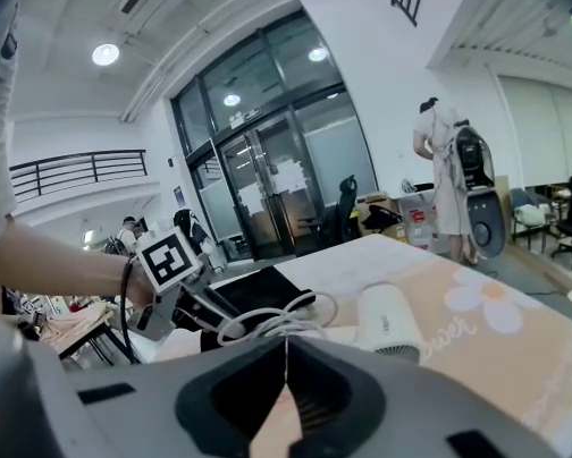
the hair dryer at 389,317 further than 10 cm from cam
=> Yes.
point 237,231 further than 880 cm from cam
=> No.
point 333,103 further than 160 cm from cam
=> Yes.
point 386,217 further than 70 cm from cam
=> Yes.
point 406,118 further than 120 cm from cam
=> Yes.
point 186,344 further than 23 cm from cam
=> Yes.
